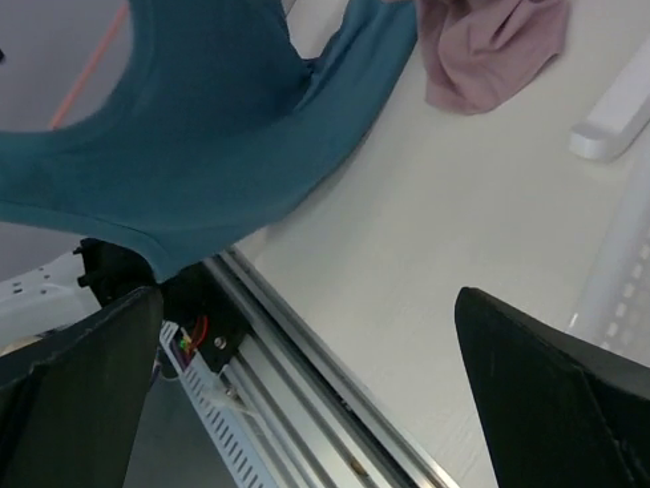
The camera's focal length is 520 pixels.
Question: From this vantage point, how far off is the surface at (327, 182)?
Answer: Estimated at 0.555 metres.

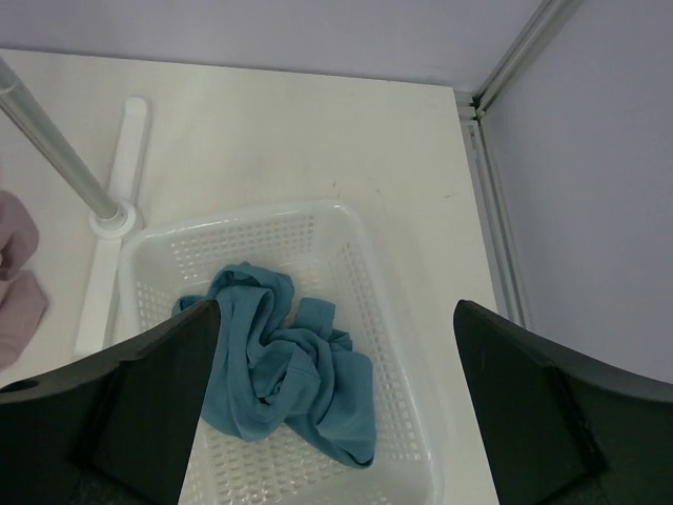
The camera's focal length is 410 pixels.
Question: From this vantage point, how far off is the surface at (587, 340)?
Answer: Estimated at 0.536 metres.

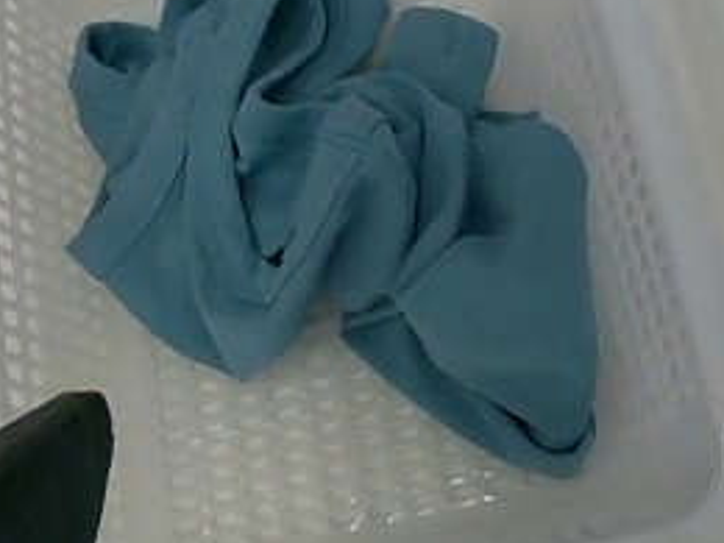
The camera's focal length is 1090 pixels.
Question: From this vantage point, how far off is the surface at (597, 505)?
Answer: Estimated at 0.413 metres.

